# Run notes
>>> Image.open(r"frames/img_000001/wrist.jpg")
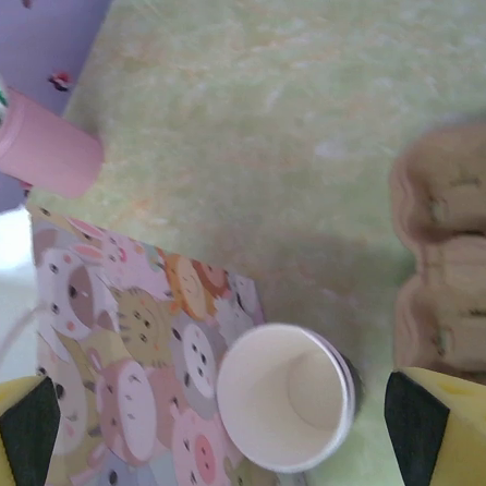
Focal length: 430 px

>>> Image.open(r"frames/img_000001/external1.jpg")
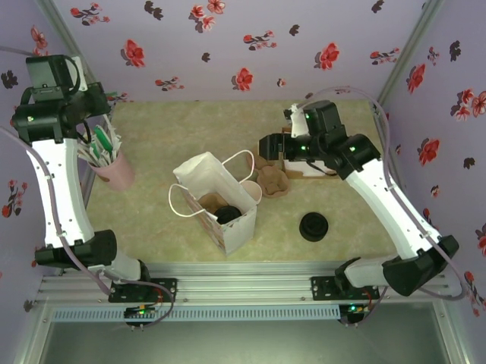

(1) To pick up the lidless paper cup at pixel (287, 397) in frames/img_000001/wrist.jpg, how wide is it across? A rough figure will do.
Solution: 4in
